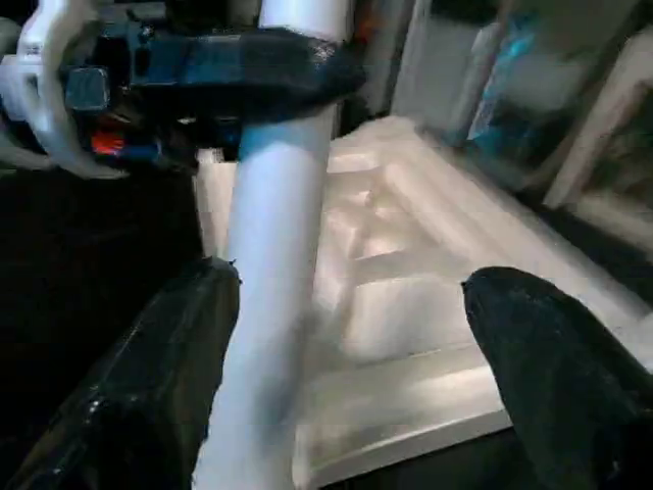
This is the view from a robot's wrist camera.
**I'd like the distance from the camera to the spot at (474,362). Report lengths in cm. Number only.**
30.7

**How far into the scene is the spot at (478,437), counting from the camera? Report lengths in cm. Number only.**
27.3

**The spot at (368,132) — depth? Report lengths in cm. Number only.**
65.6

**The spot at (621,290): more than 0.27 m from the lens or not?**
Yes.

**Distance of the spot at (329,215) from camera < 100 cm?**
Yes.

